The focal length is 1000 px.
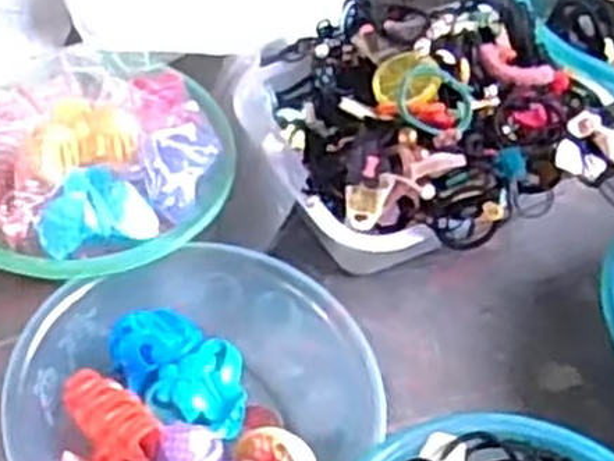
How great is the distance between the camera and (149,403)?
665mm

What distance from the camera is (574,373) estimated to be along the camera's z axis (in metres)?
0.77

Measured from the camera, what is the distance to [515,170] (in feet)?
2.42

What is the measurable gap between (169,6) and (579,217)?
41.0cm

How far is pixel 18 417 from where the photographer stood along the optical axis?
0.63 m

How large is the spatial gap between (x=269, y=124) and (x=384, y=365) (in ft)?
0.66

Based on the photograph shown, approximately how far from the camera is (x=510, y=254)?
0.83m

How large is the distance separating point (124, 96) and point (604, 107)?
0.39 meters

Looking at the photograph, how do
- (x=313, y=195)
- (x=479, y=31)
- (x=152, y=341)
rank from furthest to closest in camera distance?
(x=479, y=31) → (x=313, y=195) → (x=152, y=341)

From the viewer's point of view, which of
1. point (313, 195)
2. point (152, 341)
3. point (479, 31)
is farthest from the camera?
point (479, 31)

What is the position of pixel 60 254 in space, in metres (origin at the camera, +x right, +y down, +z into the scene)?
(-0.176, 0.017, 0.703)

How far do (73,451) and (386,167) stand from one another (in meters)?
0.30

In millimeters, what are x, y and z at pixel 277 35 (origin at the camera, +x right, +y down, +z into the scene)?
(-27, -182, 928)

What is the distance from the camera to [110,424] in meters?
0.65

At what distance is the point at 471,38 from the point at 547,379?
0.27 m

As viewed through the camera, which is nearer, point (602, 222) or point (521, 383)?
point (521, 383)

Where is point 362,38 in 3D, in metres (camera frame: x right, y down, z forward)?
(0.044, -0.152, 0.795)

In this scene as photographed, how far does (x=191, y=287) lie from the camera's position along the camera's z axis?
764 millimetres

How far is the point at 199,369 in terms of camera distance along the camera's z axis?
2.272 feet

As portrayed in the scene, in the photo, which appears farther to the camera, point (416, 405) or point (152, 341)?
point (416, 405)

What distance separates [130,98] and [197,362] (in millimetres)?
225

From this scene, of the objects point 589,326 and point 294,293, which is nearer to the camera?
point 294,293

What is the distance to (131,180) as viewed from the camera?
0.72m
